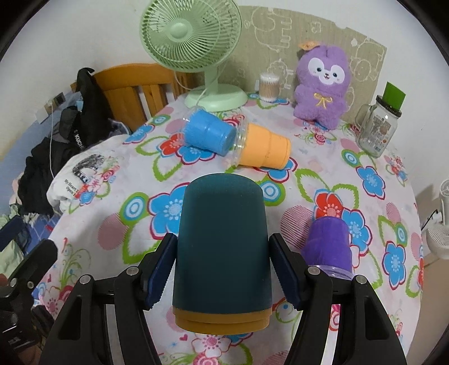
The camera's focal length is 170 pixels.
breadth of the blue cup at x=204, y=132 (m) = 0.084
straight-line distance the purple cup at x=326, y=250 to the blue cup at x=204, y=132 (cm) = 23.1
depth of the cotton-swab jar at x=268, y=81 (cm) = 37.5
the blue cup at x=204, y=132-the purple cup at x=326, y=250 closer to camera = purple cup
